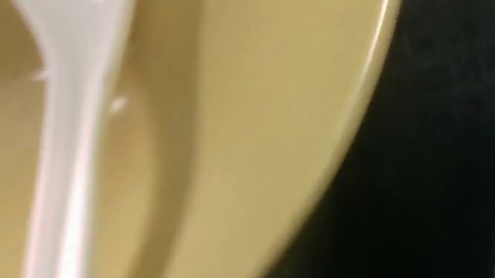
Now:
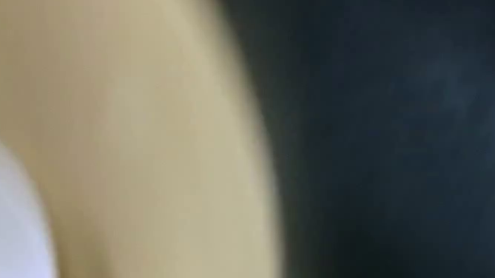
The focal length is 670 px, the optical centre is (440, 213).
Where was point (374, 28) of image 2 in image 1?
out of view
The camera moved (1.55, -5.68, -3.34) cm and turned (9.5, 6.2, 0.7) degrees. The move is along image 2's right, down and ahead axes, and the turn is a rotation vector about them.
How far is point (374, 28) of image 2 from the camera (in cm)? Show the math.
Match in image 1: out of view, so can't triangulate
Depth by eye ≈ 22.6 cm
